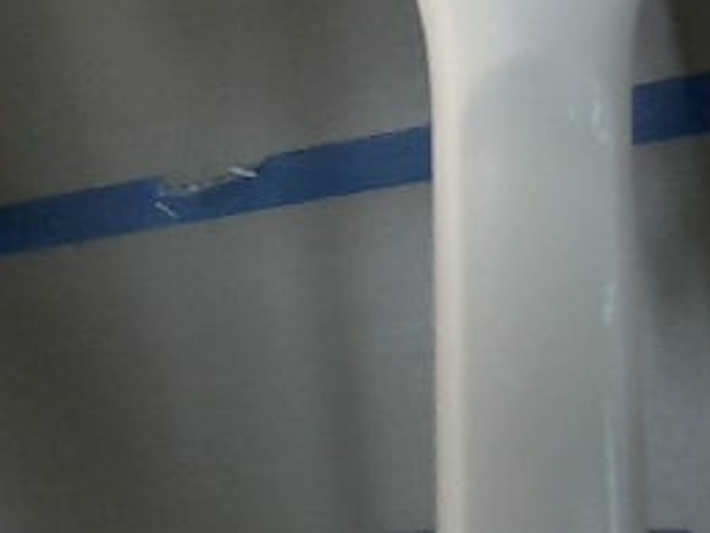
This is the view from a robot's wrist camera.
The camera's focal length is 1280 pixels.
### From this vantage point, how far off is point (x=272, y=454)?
Around 24.6 centimeters.

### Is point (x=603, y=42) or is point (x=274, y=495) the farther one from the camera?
Point (x=274, y=495).

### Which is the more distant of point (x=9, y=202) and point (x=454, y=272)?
Point (x=9, y=202).

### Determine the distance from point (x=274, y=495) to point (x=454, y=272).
Around 12.3 centimeters.

